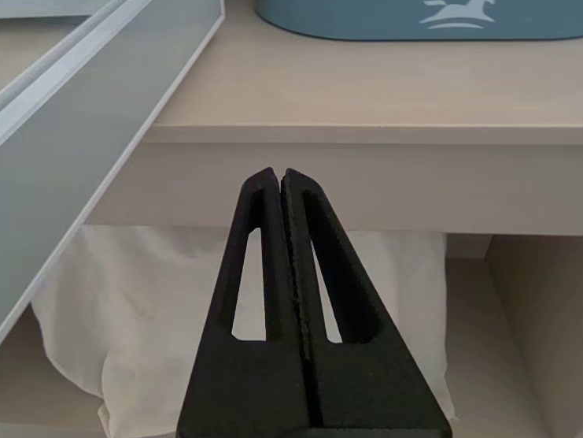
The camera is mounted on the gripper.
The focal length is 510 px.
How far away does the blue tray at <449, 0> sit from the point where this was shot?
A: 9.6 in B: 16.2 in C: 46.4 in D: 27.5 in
B

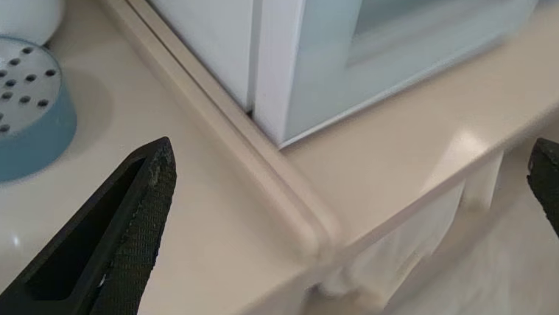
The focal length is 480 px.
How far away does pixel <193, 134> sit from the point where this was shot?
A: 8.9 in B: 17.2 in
B

